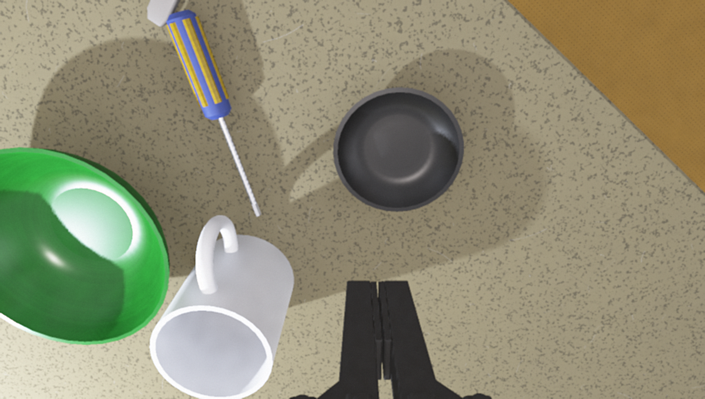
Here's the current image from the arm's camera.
What is the depth value of the spot at (283, 45), in millimetres? Leave out the unit. Answer: 301
Measure the straight-line distance from the spot at (693, 72) to the mug located at (220, 339). [millimetres] Leave out the unit. Answer: 1219
I need the actual distance from the screwdriver located at (205, 80) to the bowl located at (398, 149), not the on-screen one. [millimetres] Leave out the unit. Answer: 134
Is the bowl located at (398, 149) at less than 700 millimetres from the camera? (yes/no) Answer: Yes.
I'm checking: the mug located at (220, 339) further than 200 millimetres from the camera? (yes/no) Answer: Yes.
How far away does the screwdriver located at (205, 80) sit from the point where this was shot, in millimetres? Leave out the unit. Answer: 294
Work out which of the spot at (7, 287) and the spot at (693, 72) is closer to the camera. Answer: spot at (7, 287)
What's the range from the camera to the spot at (18, 270), in millimetres? Leave out the unit. Answer: 355
